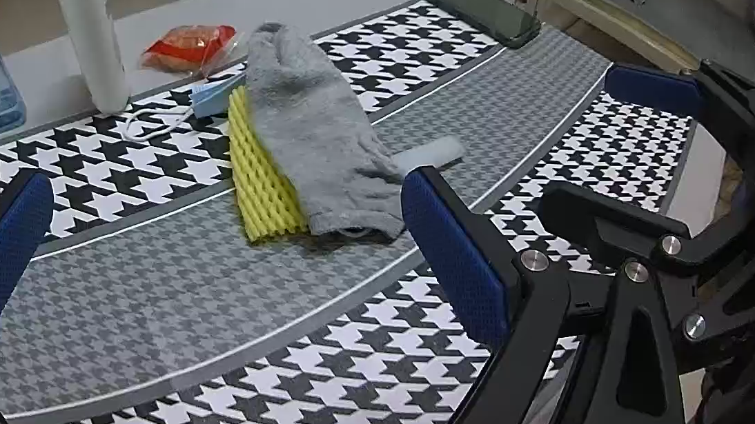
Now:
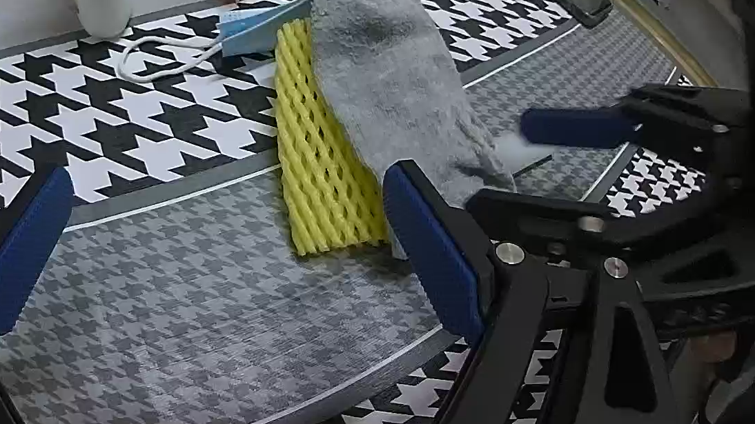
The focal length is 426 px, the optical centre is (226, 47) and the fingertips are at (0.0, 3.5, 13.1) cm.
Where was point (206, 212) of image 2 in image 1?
[188, 220]
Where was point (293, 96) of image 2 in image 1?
[240, 138]
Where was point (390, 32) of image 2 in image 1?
[304, 86]
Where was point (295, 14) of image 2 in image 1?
[240, 82]
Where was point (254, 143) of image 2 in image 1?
[220, 173]
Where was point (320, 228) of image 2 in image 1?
[262, 221]
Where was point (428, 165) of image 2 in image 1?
[335, 172]
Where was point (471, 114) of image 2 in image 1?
[371, 135]
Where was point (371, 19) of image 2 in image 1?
[287, 79]
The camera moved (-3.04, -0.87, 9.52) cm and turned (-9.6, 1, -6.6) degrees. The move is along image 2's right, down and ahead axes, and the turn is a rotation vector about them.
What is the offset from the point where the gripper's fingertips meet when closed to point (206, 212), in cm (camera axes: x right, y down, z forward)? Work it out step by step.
Match in image 1: (188, 220)
Lens distortion: too large to triangulate
Estimated depth ~ 17.6 cm
Right of the camera ~ -0.9 cm
Down from the camera ~ 7.2 cm
From the fingertips = (right, down, depth) - fingertips = (-0.9, 7.2, 17.6) - (0.0, 3.5, 13.1) = (-0.9, 3.7, 4.5) cm
Would closing now pinch that exact spot? no
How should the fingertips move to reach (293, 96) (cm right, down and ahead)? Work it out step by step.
Match in image 1: (240, 138)
Lens distortion: small
With the camera's turn undone = (240, 138) rotated by (9.6, -1, 6.6) degrees = (226, 66)
Parallax in x = 226 - 293 = -67 px
Pixels from centre = 226 - 226 = 0 px
Depth = (focal length * move right - pixels from centre * move ahead) / parallax = (426 * (-3.04) - 0 * 9.52) / (-67) = (-1295.04 - 0) / (-67) = -1295.04 / (-67) = 19.3 cm
Right of the camera = (x - centre x) * depth / focal length = (293 - 226) * 19.3 / 426 = 3.0 cm
Down from the camera = (y - centre y) * depth / focal length = (96 - 47) * 19.3 / 426 = 2.2 cm
From the fingertips = (right, down, depth) - fingertips = (3.0, 2.2, 19.3) - (0.0, 3.5, 13.1) = (3.0, -1.3, 6.2) cm
Would closing now pinch that exact spot? no
